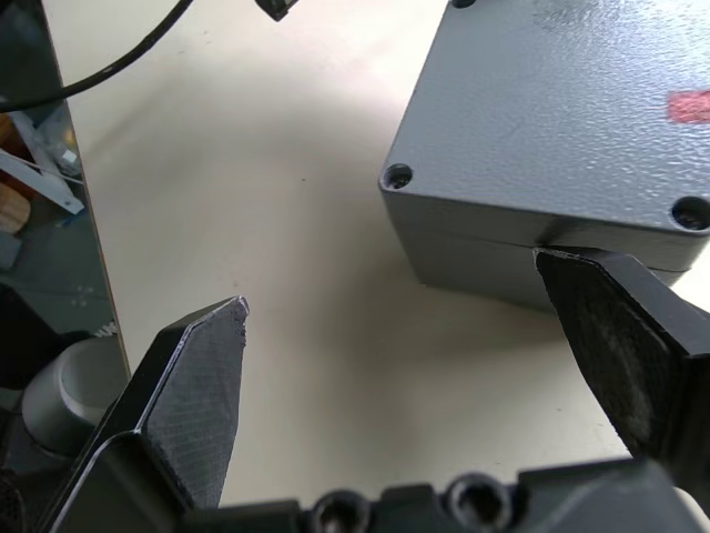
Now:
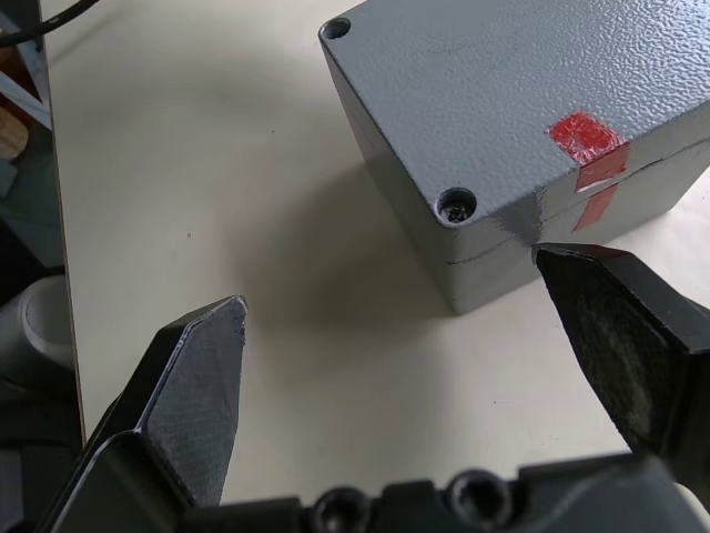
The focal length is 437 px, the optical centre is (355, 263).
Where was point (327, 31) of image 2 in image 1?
moved
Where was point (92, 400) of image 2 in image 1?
hidden
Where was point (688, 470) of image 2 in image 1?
on the gripper
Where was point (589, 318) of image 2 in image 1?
on the gripper
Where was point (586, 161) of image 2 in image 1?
moved
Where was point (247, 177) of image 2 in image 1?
[283, 226]
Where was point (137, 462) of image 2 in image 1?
on the gripper
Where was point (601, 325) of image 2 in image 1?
on the gripper
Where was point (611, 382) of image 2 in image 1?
on the gripper
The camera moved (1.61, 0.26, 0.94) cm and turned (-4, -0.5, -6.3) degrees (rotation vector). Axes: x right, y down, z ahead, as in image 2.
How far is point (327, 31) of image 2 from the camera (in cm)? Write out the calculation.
Same point in image 1: it moved, so can't triangulate
Depth by eye ≈ 11.0 cm
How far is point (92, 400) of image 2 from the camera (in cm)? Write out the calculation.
Same point in image 1: hidden, so can't triangulate
Depth by eye ≈ 14.3 cm
